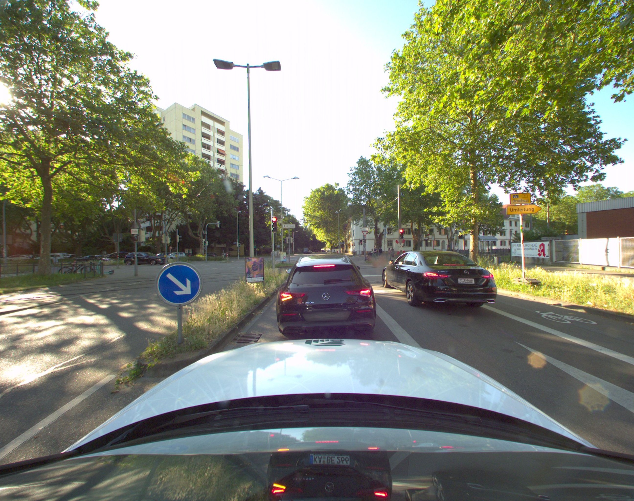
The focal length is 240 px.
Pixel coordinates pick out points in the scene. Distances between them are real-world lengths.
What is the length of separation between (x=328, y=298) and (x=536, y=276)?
35.8ft

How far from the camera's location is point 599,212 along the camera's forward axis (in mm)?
19565

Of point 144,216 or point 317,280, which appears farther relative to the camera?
point 144,216

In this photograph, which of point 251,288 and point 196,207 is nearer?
point 251,288

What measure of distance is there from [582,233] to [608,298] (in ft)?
68.8

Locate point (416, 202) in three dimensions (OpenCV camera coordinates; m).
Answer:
(13.30, -6.38, 33.09)

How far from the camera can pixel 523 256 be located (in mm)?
21238

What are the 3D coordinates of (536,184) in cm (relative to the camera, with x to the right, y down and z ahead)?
(1489, -441, 1646)

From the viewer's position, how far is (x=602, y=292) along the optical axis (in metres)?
6.92

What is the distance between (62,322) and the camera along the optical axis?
5634 mm

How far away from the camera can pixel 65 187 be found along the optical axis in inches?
669

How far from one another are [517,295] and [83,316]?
1251 cm

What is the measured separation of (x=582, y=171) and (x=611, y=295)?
39.3 feet

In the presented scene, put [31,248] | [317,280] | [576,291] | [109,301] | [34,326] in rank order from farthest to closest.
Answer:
[31,248], [109,301], [576,291], [34,326], [317,280]

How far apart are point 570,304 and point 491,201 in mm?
57086

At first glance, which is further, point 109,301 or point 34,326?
point 109,301

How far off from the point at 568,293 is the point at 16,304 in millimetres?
17448

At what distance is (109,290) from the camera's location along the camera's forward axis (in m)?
10.3

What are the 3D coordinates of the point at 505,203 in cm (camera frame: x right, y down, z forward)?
(681, -168, 876)

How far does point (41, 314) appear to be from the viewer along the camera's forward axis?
6.47 metres

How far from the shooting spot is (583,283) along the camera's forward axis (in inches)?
290

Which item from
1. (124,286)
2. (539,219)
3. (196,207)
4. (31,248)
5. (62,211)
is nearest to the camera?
(124,286)

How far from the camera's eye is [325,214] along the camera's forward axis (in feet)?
203
